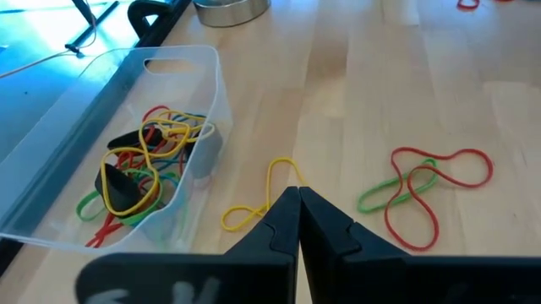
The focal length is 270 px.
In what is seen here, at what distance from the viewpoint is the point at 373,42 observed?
34.7 centimetres

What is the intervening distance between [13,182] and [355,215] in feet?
1.142

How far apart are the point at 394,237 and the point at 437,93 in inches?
6.60

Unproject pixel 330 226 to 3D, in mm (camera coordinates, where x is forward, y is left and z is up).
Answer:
(74, -16, -19)

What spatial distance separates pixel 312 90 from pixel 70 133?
0.282 m

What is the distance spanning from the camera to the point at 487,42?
31.5cm

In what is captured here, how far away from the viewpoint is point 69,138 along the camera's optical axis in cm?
30.7

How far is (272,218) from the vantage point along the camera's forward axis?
3.13 inches

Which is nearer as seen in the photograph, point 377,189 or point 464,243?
point 464,243

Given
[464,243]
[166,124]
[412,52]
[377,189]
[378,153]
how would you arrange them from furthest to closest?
[412,52] → [166,124] → [378,153] → [377,189] → [464,243]

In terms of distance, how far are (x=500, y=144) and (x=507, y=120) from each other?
0.105 feet

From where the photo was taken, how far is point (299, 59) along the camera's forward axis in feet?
1.145

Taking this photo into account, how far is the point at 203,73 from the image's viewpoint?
1.192ft

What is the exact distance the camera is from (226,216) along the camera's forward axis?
0.776 ft

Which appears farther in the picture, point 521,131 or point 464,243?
point 521,131

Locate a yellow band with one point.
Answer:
[268, 187]

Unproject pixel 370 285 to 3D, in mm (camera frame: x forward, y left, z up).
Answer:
(48, -17, -23)

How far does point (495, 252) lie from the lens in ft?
0.620
